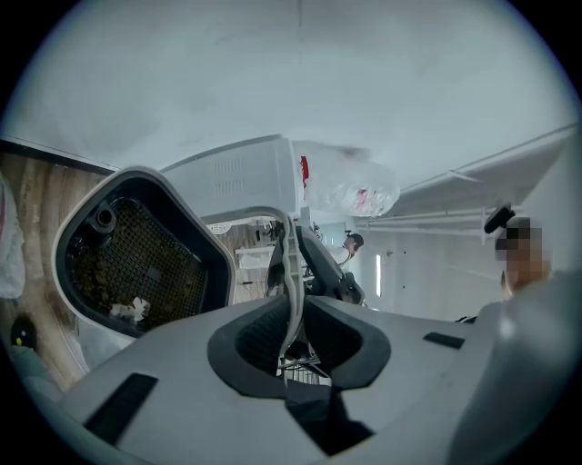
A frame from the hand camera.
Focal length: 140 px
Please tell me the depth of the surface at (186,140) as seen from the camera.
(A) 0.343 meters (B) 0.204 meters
(A)
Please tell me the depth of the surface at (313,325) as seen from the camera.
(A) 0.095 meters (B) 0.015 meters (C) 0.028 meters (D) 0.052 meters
(A)
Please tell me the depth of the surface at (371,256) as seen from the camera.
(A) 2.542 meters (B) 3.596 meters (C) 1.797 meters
(B)
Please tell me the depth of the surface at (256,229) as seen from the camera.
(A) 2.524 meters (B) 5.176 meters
(A)
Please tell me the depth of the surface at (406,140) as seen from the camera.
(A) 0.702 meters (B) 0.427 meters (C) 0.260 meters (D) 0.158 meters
(B)
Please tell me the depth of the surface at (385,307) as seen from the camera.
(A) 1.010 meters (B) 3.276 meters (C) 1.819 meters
(B)
